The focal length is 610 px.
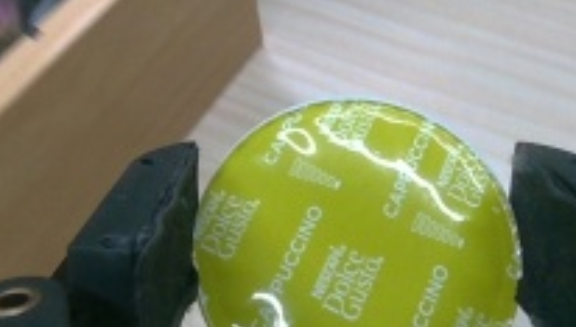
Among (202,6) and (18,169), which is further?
(202,6)

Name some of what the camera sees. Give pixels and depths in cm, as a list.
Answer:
- coffee capsule (356, 261): 8.0 cm

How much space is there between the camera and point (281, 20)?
0.259 meters

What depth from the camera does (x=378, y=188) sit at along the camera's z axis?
0.274 feet

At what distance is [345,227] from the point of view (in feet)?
0.269

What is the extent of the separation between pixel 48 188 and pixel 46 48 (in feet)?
0.133

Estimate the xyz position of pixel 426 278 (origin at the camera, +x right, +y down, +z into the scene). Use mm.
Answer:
(18, 15, 80)

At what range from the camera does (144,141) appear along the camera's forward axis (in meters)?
0.204

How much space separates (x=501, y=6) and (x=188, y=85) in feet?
0.448

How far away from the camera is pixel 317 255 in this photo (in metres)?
0.081

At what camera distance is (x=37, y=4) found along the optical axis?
0.631ft

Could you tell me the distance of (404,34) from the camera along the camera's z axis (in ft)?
0.816

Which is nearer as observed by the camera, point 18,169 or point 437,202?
point 437,202

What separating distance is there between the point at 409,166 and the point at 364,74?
0.159m

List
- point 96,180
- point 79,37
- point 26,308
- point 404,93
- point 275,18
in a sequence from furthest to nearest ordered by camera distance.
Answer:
point 275,18, point 404,93, point 96,180, point 79,37, point 26,308

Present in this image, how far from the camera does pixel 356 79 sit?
238 millimetres

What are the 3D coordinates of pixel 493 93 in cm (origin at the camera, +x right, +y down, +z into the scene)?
(7.8, -2.7, 22.8)

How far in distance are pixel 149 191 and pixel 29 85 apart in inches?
3.42
